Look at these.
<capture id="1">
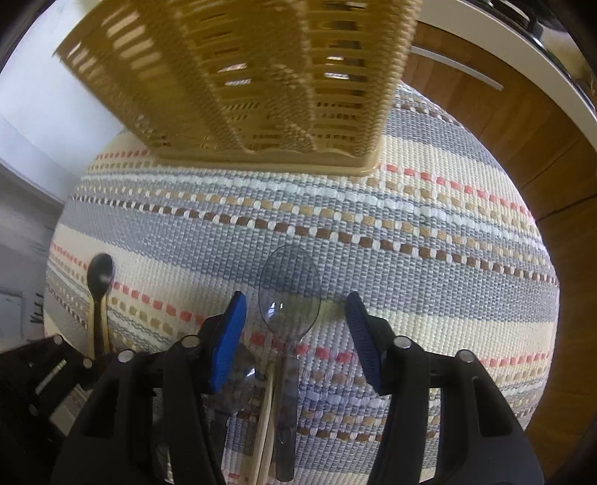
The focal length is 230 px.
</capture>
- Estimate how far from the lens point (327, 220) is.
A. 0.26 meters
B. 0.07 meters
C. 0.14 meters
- C
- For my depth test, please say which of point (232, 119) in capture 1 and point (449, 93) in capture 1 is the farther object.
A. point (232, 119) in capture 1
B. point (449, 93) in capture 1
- B
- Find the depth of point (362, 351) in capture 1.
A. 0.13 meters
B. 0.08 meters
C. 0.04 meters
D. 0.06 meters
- B
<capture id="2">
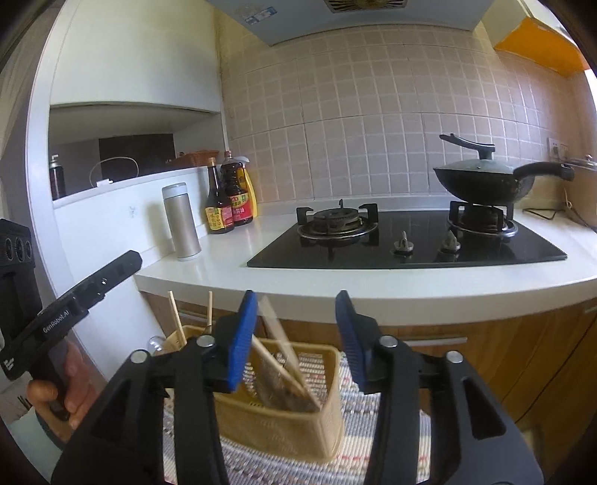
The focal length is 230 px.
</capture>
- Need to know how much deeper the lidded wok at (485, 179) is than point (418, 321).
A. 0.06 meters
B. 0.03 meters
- A
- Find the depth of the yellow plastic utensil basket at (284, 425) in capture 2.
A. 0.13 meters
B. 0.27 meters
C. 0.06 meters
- A
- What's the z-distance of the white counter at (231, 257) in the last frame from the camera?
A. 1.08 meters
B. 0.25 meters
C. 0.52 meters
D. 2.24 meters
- C
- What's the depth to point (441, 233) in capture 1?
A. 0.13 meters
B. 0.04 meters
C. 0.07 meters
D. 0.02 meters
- A
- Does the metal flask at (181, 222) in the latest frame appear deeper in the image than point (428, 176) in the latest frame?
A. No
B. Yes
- A
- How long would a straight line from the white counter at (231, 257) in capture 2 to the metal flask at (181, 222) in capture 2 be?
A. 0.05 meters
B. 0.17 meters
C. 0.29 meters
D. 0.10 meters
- B
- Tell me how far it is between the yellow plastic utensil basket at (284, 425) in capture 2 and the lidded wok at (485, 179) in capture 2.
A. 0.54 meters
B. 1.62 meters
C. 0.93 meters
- A
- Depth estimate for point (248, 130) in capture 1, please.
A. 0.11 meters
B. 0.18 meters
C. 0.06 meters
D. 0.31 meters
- A
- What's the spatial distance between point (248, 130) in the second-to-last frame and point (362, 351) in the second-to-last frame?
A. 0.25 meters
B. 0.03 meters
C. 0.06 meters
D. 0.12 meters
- D
